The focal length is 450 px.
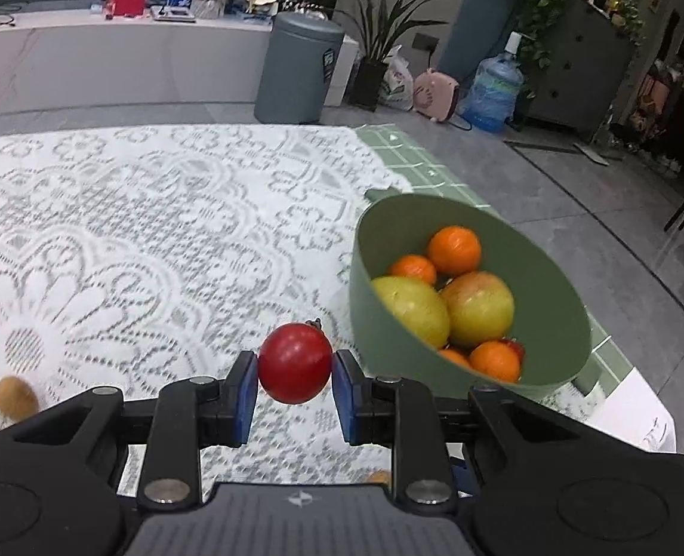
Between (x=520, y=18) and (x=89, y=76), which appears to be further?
(x=520, y=18)

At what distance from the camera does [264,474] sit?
0.240 metres

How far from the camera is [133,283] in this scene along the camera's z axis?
310 millimetres

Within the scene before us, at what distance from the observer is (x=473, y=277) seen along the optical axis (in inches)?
13.72

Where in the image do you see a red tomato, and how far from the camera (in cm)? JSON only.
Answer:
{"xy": [295, 363], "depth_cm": 14.9}

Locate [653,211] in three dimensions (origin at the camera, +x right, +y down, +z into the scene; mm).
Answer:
(2148, -418, 2480)

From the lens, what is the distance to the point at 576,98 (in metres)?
2.618

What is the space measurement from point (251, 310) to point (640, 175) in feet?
12.949

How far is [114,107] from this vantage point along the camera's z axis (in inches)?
52.67

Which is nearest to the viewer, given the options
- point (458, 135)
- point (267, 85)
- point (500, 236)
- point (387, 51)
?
point (500, 236)

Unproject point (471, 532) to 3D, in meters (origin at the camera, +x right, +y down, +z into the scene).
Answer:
(0.019, 0.036, 0.055)

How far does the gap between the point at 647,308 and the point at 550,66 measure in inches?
63.71

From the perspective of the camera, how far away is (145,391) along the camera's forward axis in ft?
0.828

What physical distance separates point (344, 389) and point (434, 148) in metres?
1.855

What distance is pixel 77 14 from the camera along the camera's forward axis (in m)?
1.144

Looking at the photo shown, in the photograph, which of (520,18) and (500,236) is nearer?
(500,236)

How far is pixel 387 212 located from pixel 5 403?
0.298 metres

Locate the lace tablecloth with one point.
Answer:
(117, 190)

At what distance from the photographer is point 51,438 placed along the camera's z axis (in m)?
0.075
